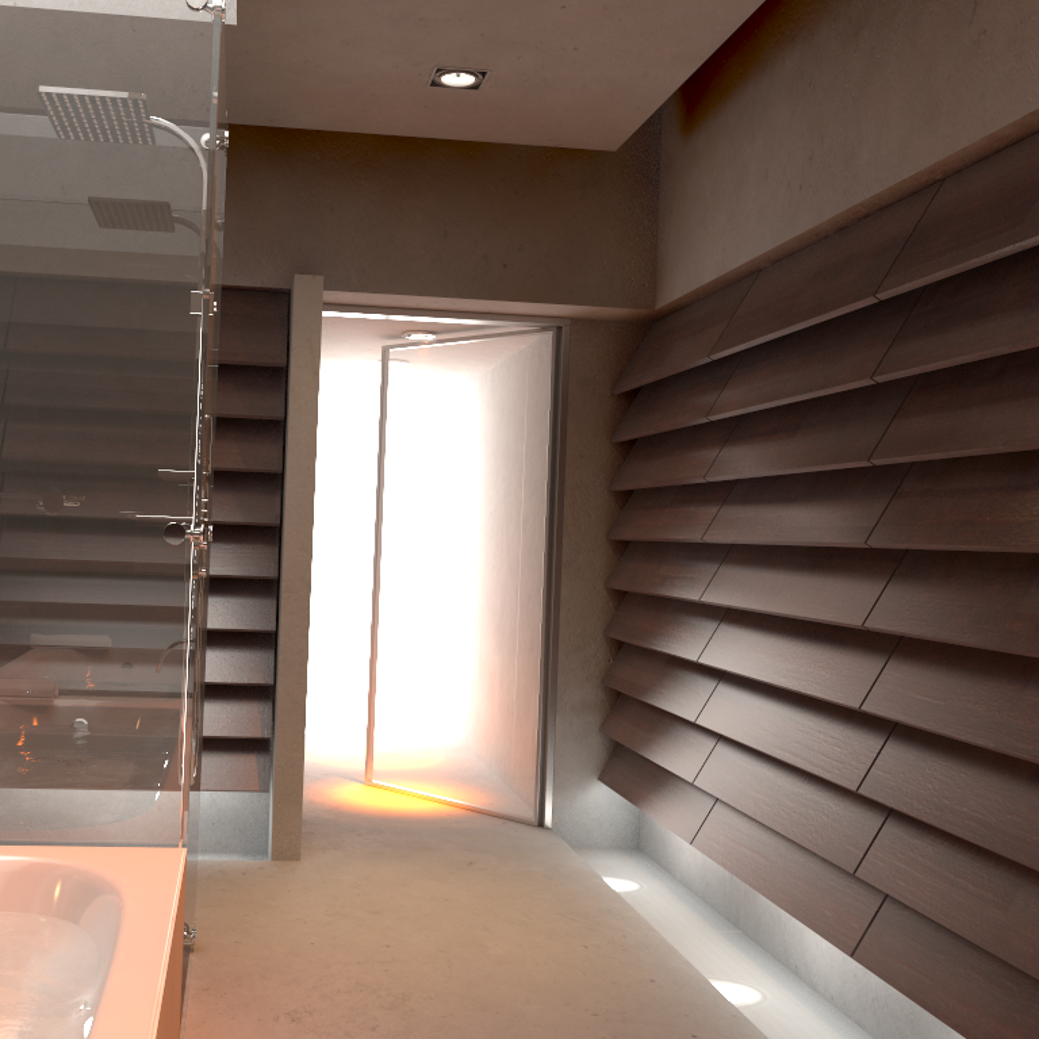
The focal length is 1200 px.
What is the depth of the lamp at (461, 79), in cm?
360.3
